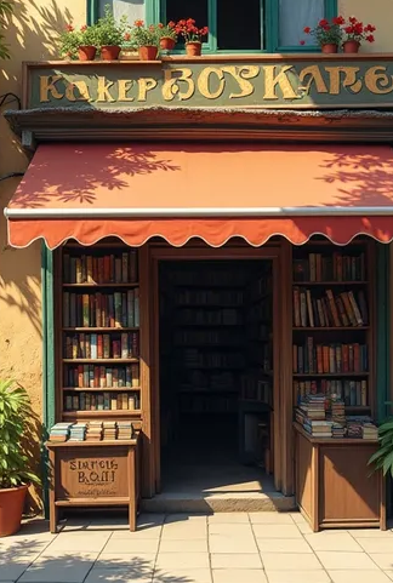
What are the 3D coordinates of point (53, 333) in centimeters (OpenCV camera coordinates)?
(-152, 45, 866)

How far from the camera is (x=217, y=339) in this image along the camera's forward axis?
43.7ft

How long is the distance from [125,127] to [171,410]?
5.44 meters

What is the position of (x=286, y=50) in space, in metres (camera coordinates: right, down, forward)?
(1.01, -2.71, 8.82)

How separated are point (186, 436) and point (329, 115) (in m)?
6.23

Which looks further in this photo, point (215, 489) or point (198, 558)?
point (215, 489)

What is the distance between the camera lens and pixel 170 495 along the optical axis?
886 cm

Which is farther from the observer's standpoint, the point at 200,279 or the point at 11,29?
the point at 200,279

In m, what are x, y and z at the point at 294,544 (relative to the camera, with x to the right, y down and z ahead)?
(0.91, 2.36, 7.62)

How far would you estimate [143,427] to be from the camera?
872cm

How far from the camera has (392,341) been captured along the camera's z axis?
8.72 meters

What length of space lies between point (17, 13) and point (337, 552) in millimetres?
6446

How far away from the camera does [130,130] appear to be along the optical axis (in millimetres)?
8275

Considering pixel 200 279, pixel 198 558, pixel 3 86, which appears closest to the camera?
pixel 198 558

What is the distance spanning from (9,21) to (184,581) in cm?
603

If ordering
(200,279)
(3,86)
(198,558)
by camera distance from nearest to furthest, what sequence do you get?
(198,558) → (3,86) → (200,279)

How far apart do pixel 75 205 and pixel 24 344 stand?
7.14 feet

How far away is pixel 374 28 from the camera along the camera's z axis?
8496 mm

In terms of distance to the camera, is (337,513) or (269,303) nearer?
(337,513)

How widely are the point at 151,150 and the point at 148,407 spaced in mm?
2746

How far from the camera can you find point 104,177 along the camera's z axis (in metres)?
7.75

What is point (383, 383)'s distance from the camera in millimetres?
8667

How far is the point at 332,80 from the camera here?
8.34 m
